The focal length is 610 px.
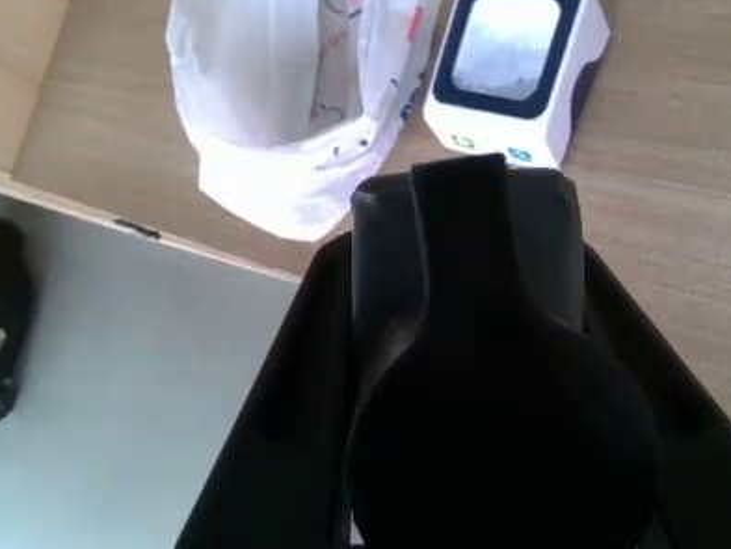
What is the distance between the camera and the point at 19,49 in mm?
748

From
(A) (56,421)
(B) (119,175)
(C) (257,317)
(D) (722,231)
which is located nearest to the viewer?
(D) (722,231)

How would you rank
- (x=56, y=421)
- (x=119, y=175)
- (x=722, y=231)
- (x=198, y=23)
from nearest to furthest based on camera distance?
(x=722, y=231)
(x=198, y=23)
(x=119, y=175)
(x=56, y=421)

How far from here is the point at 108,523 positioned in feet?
5.059

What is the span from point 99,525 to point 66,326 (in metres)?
0.565

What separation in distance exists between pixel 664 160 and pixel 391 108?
7.34 inches

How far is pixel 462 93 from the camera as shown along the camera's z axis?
0.409 meters

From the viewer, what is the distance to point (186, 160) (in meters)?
0.619

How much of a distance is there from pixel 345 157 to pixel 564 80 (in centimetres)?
15.6

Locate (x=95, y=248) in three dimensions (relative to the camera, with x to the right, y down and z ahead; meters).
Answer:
(-0.769, -0.073, 1.796)

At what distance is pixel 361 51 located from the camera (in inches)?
16.97

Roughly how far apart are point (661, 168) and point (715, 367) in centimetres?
13.2

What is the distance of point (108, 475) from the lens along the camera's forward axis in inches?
62.08

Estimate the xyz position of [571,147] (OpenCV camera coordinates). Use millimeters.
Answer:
(146, -89, 424)

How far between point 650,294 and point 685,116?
0.396 ft

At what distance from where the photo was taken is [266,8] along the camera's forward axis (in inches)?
21.95

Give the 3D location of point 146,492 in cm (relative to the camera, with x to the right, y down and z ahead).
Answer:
(-53.1, 53.1, 150.2)

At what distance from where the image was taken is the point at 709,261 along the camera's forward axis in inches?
14.37

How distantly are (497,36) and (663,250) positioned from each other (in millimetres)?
176

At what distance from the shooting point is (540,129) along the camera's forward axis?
1.239ft

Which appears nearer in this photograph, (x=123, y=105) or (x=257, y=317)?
(x=123, y=105)

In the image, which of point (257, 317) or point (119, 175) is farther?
point (257, 317)
